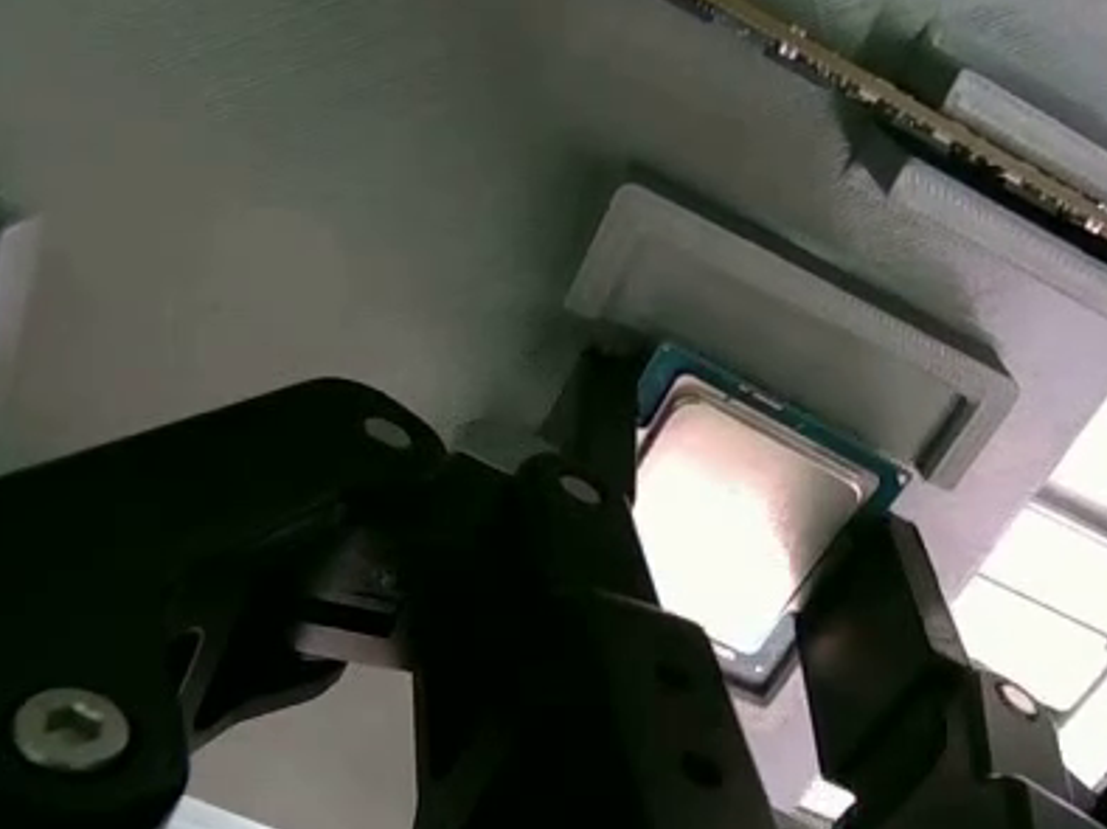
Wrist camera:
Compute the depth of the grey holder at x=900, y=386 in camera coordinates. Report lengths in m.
0.148 m
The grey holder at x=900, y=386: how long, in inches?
2.3 in
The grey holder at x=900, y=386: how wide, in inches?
0.7 in
